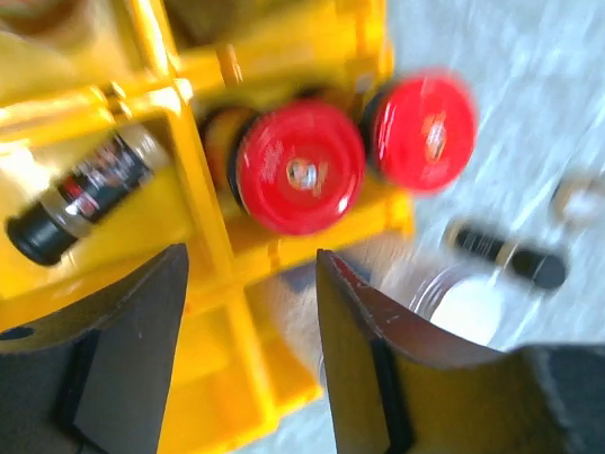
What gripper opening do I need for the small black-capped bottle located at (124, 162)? 0.033 meters
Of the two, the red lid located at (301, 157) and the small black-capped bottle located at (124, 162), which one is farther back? the small black-capped bottle
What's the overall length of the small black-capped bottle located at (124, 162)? 0.103 meters
